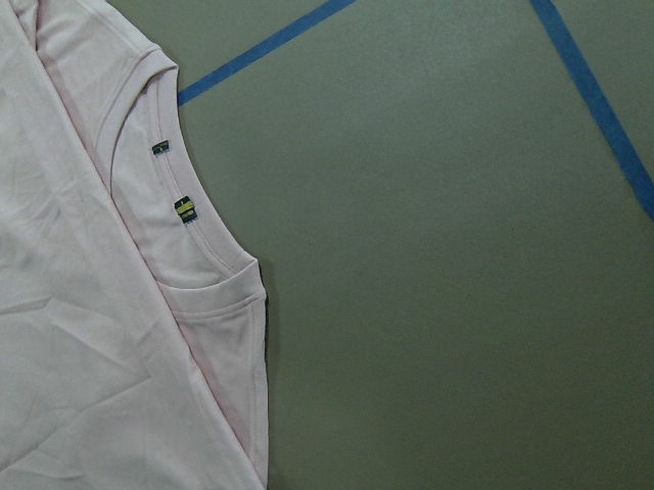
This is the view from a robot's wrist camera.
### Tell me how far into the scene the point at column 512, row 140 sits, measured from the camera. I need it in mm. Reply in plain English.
The point at column 512, row 140 is at a depth of 260 mm.

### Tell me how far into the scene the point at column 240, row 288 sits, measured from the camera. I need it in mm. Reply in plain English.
The point at column 240, row 288 is at a depth of 298 mm.

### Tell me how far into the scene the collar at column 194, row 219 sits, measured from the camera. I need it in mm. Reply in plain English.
The collar at column 194, row 219 is at a depth of 315 mm.

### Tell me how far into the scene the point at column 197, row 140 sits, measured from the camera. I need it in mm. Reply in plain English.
The point at column 197, row 140 is at a depth of 322 mm.

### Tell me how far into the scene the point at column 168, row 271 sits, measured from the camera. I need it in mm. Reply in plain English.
The point at column 168, row 271 is at a depth of 319 mm.

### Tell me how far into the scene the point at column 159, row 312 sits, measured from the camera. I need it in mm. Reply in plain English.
The point at column 159, row 312 is at a depth of 311 mm.

